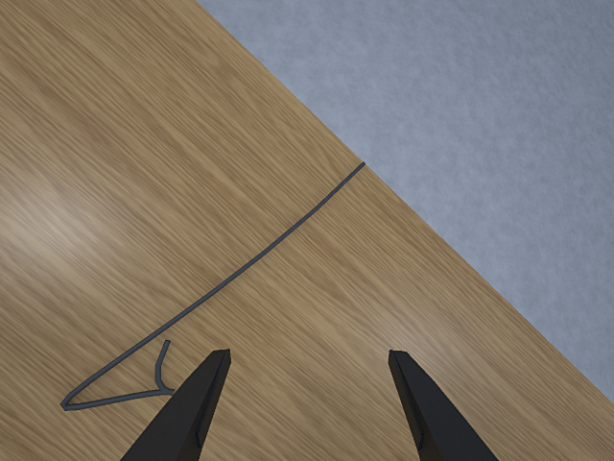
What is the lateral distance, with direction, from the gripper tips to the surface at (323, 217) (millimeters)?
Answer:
Right by 13 mm
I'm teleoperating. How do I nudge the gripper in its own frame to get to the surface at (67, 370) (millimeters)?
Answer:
Left by 157 mm, down by 57 mm, forward by 45 mm
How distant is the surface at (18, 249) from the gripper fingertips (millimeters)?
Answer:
Around 209 mm
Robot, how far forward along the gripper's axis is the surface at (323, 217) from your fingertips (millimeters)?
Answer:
Around 153 mm
